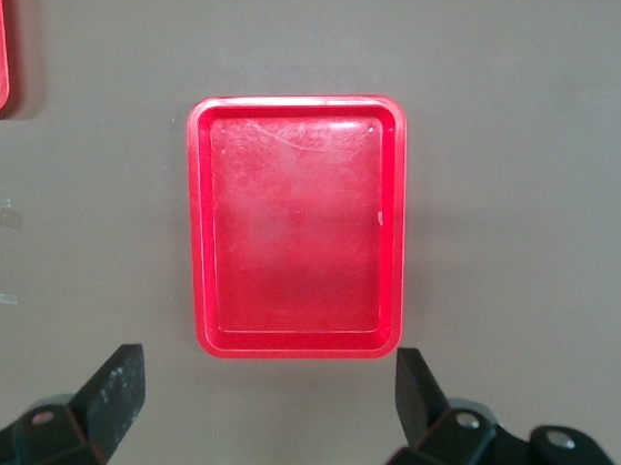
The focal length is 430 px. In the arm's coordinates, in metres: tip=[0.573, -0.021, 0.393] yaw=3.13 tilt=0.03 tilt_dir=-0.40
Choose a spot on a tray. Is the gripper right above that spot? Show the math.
Tray: at (294, 226)
Going straight down, the gripper lands at: (300, 214)
Error right in the picture ≈ -0.008 m
Error up in the picture ≈ -0.016 m
Picture right, in the arm's axes = (cos(yaw), sin(yaw)) = (cos(3.13), sin(3.13)) = (-1.000, 0.012)
Picture up, in the arm's axes = (-sin(yaw), cos(yaw)) = (-0.012, -1.000)
Move = error right × picture right + error up × picture up = -0.008 × (-1.000, 0.012) + (-0.016) × (-0.012, -1.000) = (0.008, 0.016) m
New position = tip + move = (0.573, -0.021) + (0.008, 0.016) = (0.581, -0.005) m
Length of the move = √(0.008² + 0.016²) = 0.018 m
Lined up (within 0.02 m)? 0.018 < 0.02, so yes
